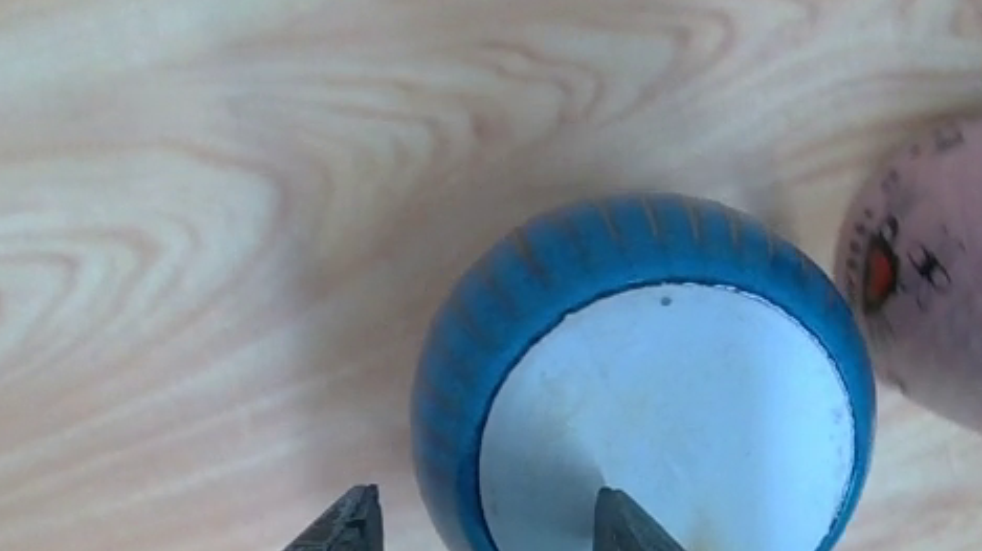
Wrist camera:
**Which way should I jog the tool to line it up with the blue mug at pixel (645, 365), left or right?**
Right, no doubt.

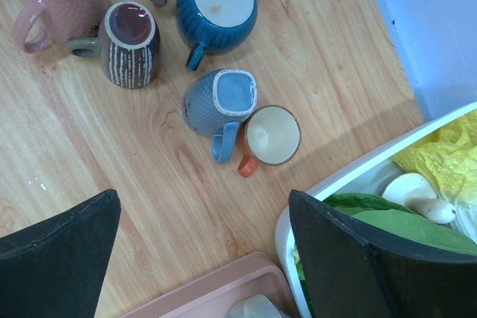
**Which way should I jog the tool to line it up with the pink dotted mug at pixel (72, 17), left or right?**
Left, no doubt.

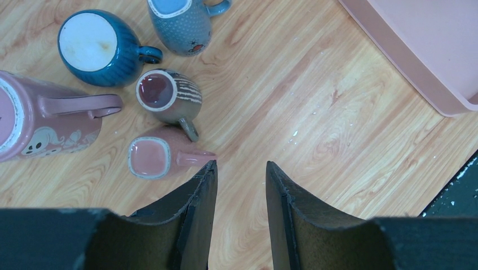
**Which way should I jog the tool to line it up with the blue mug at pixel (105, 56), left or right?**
Left, no doubt.

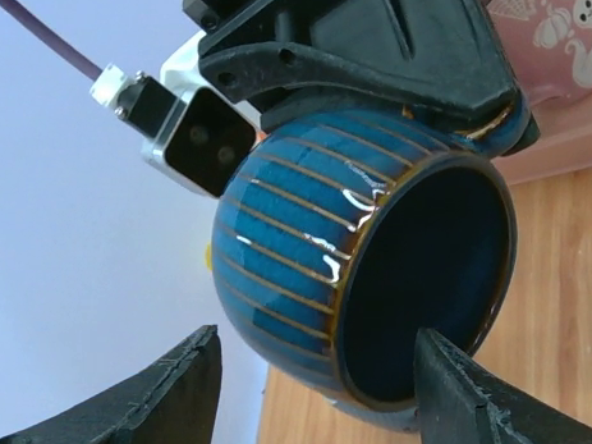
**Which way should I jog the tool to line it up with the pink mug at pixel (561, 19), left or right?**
Right, no doubt.

